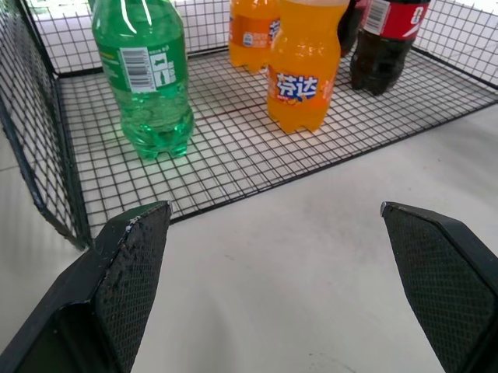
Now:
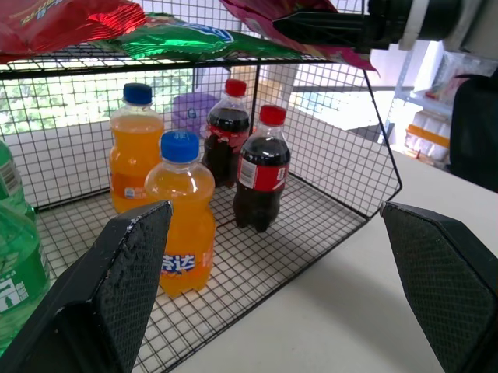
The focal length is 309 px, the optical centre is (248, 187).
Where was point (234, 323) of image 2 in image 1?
[348, 160]
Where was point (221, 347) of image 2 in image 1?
[335, 175]
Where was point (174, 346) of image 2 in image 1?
[290, 167]
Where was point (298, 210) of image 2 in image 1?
[421, 81]
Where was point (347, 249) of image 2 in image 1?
[480, 119]
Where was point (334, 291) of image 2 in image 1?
[460, 151]
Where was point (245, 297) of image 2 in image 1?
[359, 142]
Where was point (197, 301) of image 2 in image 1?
[311, 139]
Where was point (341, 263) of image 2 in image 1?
[472, 130]
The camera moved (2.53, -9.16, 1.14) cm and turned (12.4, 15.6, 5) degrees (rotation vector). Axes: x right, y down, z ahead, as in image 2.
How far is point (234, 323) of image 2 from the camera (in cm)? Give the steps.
In image 1: (348, 160)
Lens distortion: small
Corrected for the turn = (348, 160) rotated by (-12.4, -15.6, -5) degrees = (261, 223)
Disparity in y = 223 − 323 = -100 px
Pixels from centre = 223 − 187 = 36 px
Depth = (focal length × move down − pixels from centre × move ahead) / disparity = (309 × (-9.16) − 36 × 1.14) / (-100) = (-2830.44 − 41.04) / (-100) = -2871.48 / (-100) = 28.7 cm
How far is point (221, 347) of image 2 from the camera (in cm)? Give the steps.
In image 1: (335, 175)
Lens distortion: small
Corrected for the turn = (335, 175) rotated by (-12.4, -15.6, -5) degrees = (251, 238)
Disparity in y = 238 − 347 = -109 px
Pixels from centre = 238 − 187 = 51 px
Depth = (focal length × move down − pixels from centre × move ahead) / disparity = (309 × (-9.16) − 51 × 1.14) / (-109) = (-2830.44 − 58.14) / (-109) = -2888.58 / (-109) = 26.5 cm
